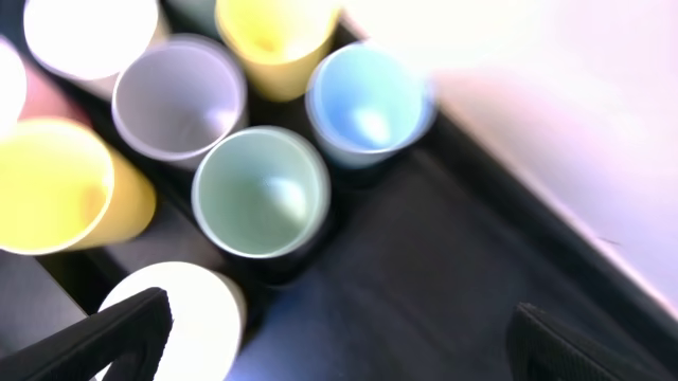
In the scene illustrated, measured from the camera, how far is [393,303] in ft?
0.916

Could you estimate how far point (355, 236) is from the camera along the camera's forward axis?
0.930 ft

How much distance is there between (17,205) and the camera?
19.4 cm

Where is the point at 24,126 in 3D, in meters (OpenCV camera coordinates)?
(-0.171, -0.037, 0.189)

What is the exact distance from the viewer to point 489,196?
29.0 centimetres

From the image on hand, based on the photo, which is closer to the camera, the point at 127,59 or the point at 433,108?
the point at 127,59

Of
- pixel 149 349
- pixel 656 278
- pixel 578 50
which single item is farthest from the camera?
pixel 578 50

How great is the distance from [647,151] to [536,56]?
0.370 feet

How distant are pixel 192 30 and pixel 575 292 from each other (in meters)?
0.381

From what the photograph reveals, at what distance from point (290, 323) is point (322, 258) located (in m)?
0.055

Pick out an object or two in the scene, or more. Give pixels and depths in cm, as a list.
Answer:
- green cup (260,196): 25.5 cm
- blue cup (364,106): 25.5 cm

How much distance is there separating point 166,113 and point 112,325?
176 millimetres

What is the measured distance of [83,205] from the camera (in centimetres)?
24.5

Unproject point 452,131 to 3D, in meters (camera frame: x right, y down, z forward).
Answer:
(0.087, -0.047, 0.262)

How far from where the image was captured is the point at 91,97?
0.257 m

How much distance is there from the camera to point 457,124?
0.252 m

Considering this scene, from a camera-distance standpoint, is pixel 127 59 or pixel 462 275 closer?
pixel 127 59

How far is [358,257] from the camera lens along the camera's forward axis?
28.1 cm
